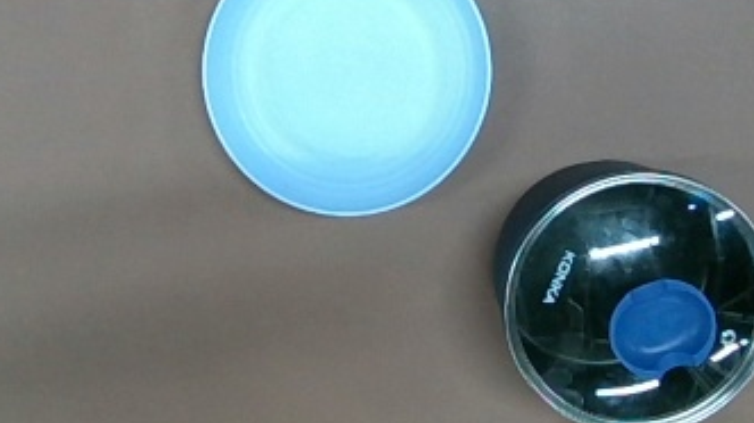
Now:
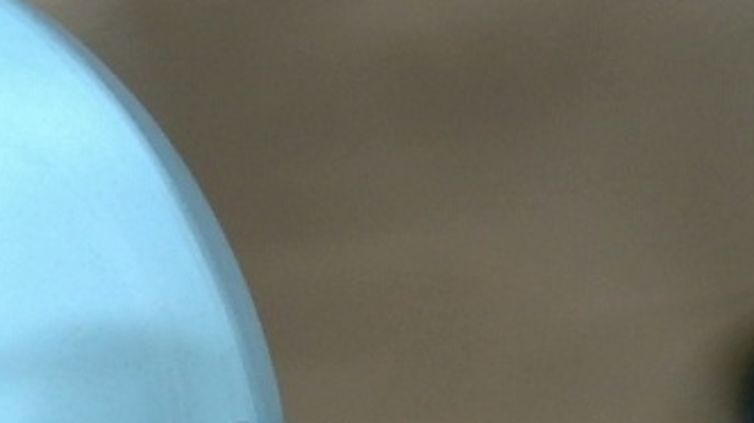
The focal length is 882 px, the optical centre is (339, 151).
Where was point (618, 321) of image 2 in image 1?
[420, 204]
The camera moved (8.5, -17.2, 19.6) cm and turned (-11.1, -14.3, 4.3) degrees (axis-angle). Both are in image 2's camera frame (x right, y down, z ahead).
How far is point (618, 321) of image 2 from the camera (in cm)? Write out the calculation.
Match in image 1: (420, 204)
Lens distortion: small
With the camera's turn undone = (420, 204) rotated by (11.1, 14.3, -4.3) degrees = (652, 14)
Disparity in y = 14 − 321 = -307 px
Pixels from centre = 14 − 151 = -137 px
Depth = (focal length × move down − pixels from centre × move ahead) / disparity = (882 × (-17.2) − (-137) × 19.6) / (-307) = (-15170.4 − (-2685.2)) / (-307) = -12485.2 / (-307) = 40.7 cm
